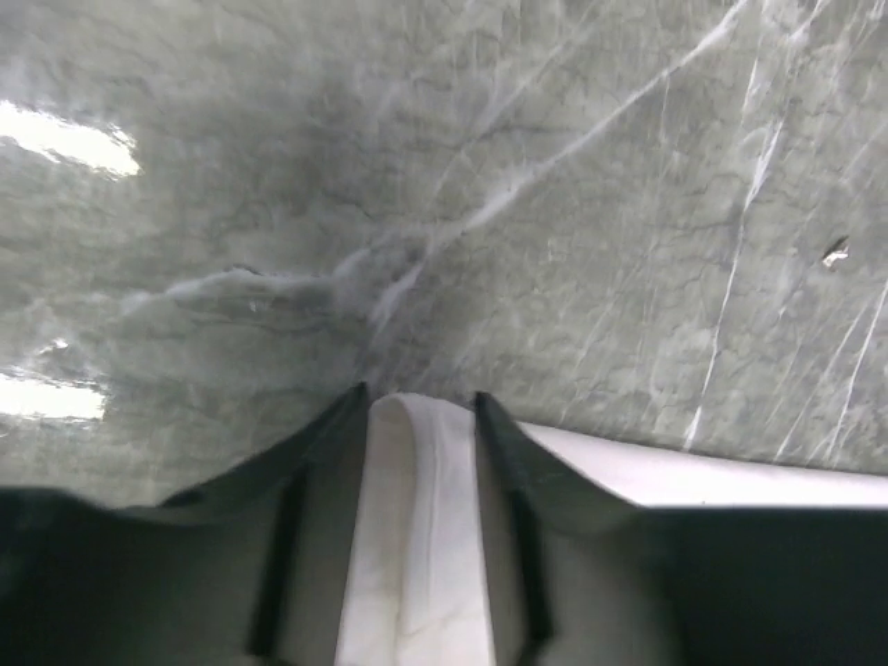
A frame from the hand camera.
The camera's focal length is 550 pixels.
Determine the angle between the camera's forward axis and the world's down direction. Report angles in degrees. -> 28
